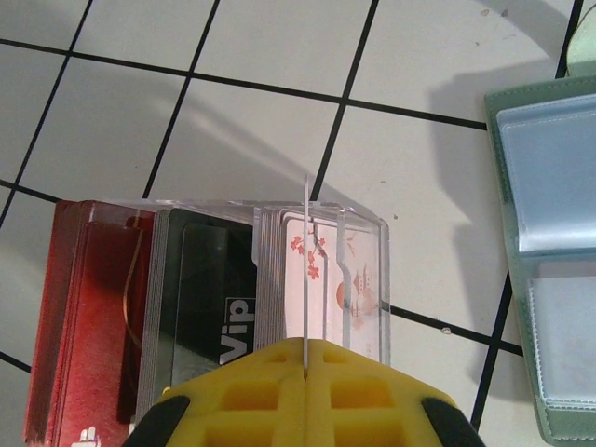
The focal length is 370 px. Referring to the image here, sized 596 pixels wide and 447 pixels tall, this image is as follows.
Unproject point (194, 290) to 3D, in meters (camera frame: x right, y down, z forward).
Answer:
(-0.039, 0.024, 0.139)

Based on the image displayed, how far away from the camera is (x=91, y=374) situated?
12.6 cm

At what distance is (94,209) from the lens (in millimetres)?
134

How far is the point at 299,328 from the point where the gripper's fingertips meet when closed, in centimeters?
4.5

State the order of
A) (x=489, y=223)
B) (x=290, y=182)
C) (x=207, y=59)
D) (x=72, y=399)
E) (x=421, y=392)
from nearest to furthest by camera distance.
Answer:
(x=421, y=392), (x=72, y=399), (x=489, y=223), (x=290, y=182), (x=207, y=59)

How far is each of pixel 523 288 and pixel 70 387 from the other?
0.183 metres

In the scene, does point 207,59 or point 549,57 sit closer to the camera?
point 549,57

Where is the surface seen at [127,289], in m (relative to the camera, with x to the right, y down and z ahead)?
(-0.063, 0.024, 0.137)

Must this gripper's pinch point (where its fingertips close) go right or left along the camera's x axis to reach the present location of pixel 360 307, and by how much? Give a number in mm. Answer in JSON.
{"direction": "right", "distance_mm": 27}

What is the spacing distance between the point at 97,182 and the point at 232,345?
0.151m

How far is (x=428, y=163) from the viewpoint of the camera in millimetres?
185

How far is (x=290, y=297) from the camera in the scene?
137 mm

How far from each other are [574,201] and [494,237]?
3.5 centimetres

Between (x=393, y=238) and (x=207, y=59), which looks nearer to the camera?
(x=393, y=238)

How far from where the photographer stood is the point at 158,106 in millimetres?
230

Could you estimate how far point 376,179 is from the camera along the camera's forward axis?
190 millimetres

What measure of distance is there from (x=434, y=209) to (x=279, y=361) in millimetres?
129

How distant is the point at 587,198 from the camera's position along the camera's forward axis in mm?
156

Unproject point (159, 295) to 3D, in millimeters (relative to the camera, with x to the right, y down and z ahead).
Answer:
(-49, 25, 132)

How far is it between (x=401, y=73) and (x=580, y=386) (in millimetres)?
165

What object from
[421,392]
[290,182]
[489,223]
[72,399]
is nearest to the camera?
[421,392]

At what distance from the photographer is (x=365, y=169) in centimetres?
19.2

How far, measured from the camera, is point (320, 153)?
0.199 m

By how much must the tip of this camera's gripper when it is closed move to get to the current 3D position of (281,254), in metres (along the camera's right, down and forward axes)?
(-0.007, -0.023, 0.046)

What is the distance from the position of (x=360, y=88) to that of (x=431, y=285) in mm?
111

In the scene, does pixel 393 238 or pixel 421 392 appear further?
pixel 393 238

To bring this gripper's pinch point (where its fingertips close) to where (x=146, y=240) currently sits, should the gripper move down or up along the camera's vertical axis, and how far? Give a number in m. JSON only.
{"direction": "up", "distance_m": 0.028}
